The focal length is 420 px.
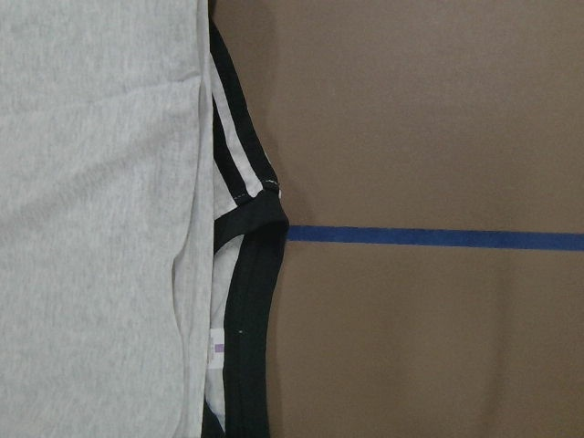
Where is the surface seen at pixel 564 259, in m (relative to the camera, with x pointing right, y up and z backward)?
(0.155, -0.024, -0.241)

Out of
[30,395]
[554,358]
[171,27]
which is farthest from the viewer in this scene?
[30,395]

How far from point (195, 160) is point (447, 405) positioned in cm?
21.4

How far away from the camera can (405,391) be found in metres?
0.25

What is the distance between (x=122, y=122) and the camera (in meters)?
0.28

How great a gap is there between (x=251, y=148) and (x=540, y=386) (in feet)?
0.72

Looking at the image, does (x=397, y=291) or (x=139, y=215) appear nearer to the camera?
(x=397, y=291)

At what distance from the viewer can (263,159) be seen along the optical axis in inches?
10.48

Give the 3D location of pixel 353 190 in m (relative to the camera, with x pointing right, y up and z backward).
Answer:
(0.037, 0.017, -0.262)

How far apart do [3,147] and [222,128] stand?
162mm

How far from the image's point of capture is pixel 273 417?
0.26 metres

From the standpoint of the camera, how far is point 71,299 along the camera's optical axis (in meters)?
0.28

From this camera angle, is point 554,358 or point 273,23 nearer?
point 554,358

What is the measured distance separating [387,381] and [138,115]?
229 mm

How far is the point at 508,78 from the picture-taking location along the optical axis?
0.25m

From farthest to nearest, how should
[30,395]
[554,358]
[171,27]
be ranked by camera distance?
[30,395]
[171,27]
[554,358]

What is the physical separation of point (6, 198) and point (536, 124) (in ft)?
1.15

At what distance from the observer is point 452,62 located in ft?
0.84

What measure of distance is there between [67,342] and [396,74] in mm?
277

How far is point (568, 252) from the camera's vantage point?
24.0cm

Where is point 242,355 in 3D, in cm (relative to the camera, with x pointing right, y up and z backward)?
(-3.2, -8.7, -26.7)

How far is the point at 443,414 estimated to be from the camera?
24.7cm

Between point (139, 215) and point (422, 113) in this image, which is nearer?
point (422, 113)
